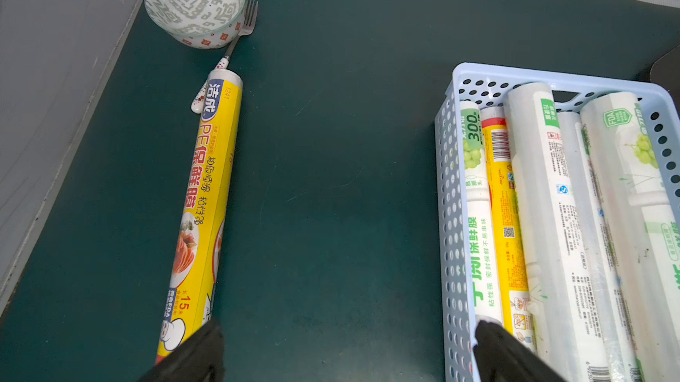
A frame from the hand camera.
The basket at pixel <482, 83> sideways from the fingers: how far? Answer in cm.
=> Around 15 cm right.
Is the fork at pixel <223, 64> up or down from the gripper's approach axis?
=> It's up in the gripper's frame.
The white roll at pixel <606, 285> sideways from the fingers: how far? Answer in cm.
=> Around 25 cm right.
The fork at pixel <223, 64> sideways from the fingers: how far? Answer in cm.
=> Around 17 cm left.
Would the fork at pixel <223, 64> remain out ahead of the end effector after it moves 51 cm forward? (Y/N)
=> N
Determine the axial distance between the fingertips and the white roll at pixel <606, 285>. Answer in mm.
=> 130 mm in the pointing direction.
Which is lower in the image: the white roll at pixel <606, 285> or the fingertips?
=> In the image, the fingertips appear lower than the white roll at pixel <606, 285>.
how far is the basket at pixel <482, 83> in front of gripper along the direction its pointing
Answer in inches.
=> Close to 10 in.
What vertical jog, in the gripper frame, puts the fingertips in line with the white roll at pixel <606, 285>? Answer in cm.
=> Move 11 cm down.
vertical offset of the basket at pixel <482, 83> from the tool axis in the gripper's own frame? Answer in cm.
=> Shift 5 cm up.
